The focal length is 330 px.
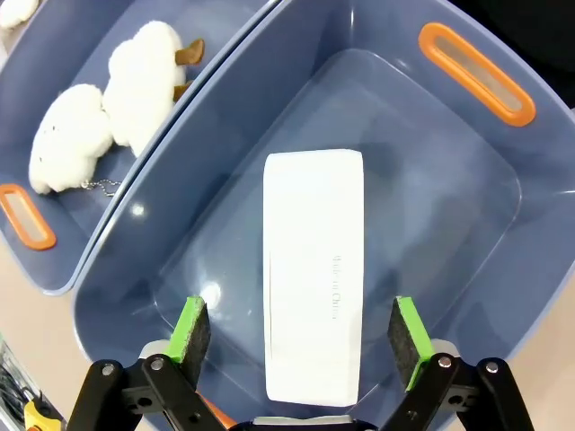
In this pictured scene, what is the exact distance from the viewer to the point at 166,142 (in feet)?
0.48

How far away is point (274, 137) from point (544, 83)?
0.18 meters

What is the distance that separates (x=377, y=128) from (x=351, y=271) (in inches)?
4.63

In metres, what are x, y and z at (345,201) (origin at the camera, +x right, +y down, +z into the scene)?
(0.025, -0.009, 0.143)

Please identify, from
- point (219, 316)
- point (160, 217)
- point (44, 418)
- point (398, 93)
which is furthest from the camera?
point (44, 418)

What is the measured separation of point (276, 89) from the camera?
0.19 m

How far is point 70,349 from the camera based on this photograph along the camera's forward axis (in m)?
0.27

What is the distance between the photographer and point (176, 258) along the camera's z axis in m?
0.24

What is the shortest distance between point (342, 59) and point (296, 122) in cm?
6.0

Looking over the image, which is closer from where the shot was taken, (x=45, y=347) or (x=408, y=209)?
(x=408, y=209)

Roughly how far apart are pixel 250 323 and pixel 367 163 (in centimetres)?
14.2

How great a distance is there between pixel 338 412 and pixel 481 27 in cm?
26.8

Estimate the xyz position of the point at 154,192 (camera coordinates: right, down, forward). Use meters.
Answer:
(-0.072, -0.016, 0.165)

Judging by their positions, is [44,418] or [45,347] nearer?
[45,347]

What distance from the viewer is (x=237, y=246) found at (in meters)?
0.23

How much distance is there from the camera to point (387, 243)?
215 millimetres

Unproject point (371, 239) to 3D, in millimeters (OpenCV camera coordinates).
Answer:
(57, 12, 217)

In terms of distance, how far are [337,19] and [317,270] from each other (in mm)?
156

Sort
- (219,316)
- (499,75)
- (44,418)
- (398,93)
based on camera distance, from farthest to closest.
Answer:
(44,418)
(219,316)
(398,93)
(499,75)

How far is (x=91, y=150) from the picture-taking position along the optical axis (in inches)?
8.42

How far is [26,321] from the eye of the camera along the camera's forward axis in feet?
0.93

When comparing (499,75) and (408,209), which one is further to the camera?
(408,209)

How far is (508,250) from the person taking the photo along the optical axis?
7.26 inches
